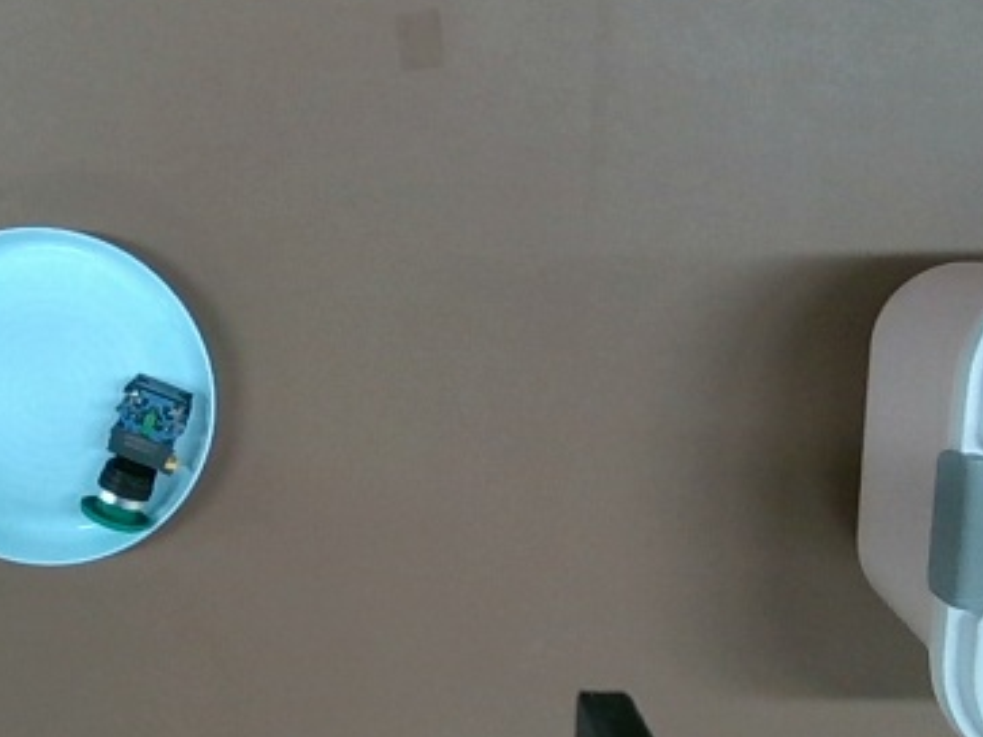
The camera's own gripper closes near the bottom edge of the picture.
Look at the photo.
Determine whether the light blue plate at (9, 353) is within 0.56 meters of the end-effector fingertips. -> yes
